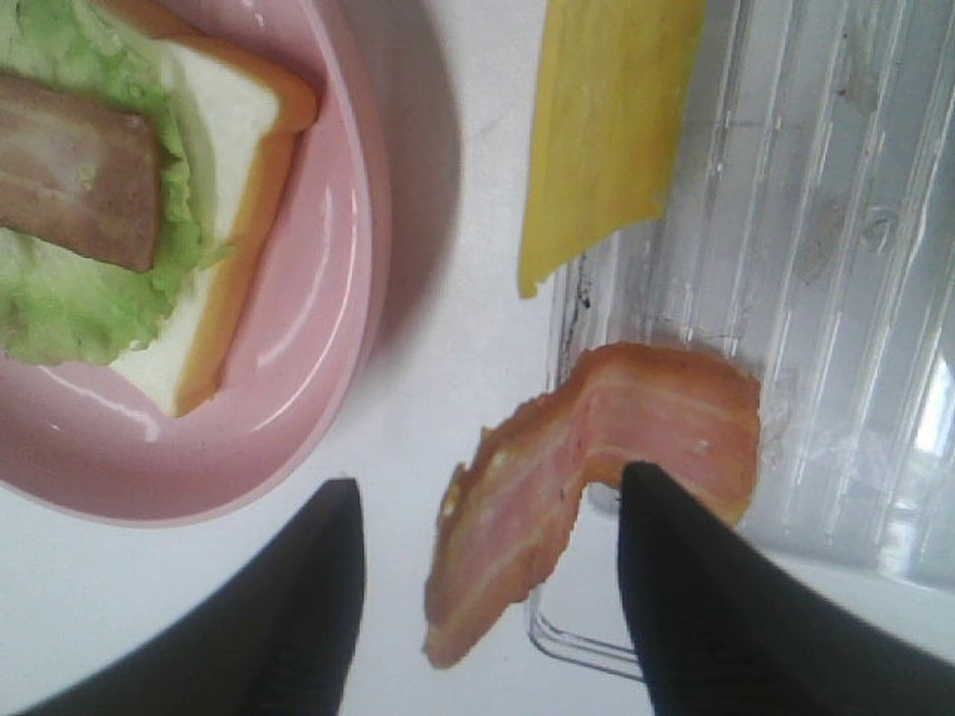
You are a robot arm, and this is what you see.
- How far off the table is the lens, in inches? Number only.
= 7.5
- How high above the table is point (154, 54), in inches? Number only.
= 1.1
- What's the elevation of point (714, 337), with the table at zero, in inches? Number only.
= 0.0
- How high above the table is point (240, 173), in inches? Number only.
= 1.0
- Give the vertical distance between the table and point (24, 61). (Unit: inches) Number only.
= 1.2
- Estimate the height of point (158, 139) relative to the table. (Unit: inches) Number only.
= 1.3
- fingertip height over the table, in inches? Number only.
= 3.6
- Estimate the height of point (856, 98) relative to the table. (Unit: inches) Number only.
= 0.0
